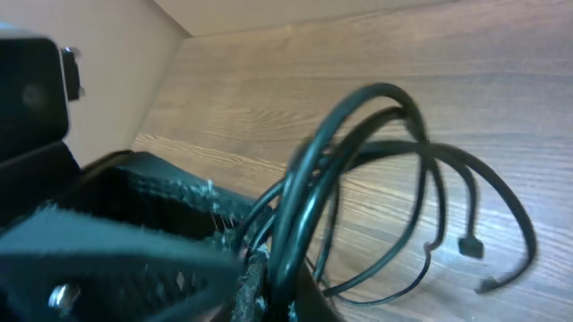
<question>What forward advance puts the fingertips level with the small black plug located at 470,246, in mm? Just the number.</question>
<answer>238</answer>
<question>Left or right of the claw is the small black plug located at 470,246?</question>
<answer>right</answer>
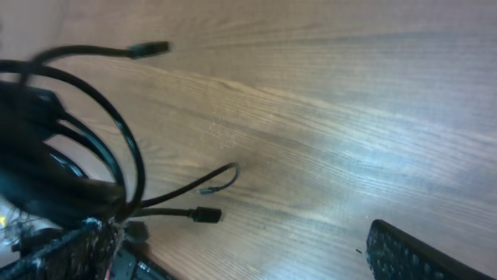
<question>What forward advance puts the fingertips level with the small black plug located at 204,215, in mm? Just the number.</question>
<answer>271</answer>
<question>Left or right of the claw is the small black plug located at 204,215?</question>
<answer>left</answer>
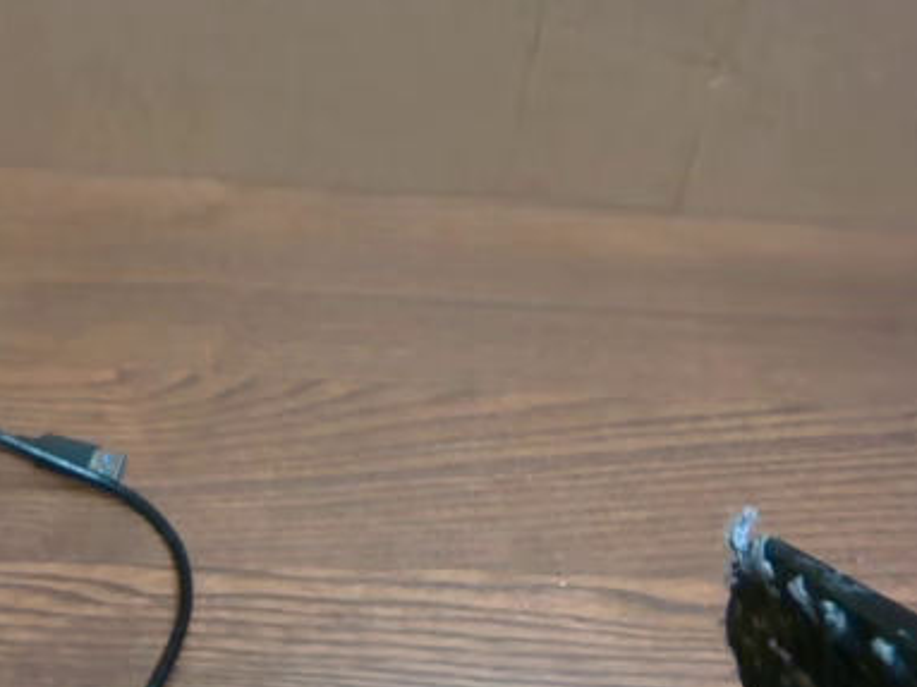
<question>What forward advance puts the fingertips level with the small plug, in mm? Just the number.</question>
<answer>198</answer>
<question>Left or right of the claw is the small plug?</question>
<answer>left</answer>
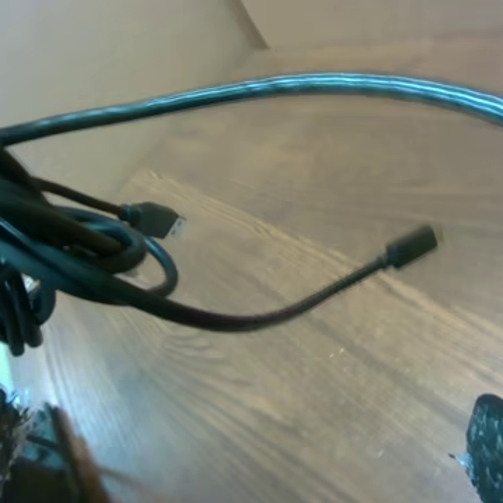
<question>What forward advance puts the fingertips level with the small black plug located at 417,243, in mm? Just the number.</question>
<answer>336</answer>
<question>Left or right of the claw is the small black plug located at 417,243?</question>
<answer>right</answer>
